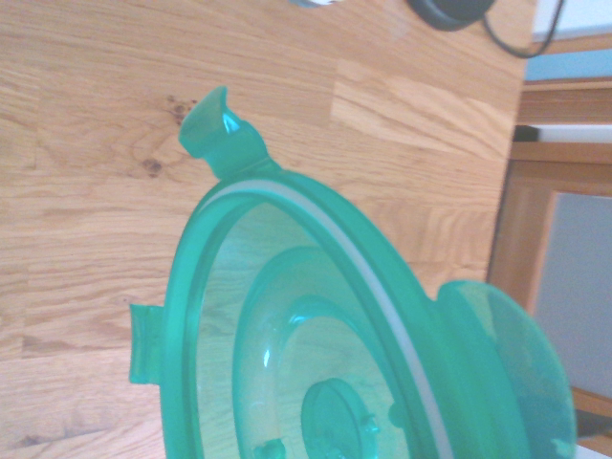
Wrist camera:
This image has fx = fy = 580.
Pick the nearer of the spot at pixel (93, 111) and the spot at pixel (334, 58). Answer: That would be the spot at pixel (93, 111).
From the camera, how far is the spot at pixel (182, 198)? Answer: Looks like 360mm.
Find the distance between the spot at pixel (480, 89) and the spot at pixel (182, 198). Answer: Somewhere around 301mm.
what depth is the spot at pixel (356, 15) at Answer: Its depth is about 419mm.
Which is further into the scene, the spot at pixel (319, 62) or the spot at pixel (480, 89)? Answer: The spot at pixel (480, 89), by depth.
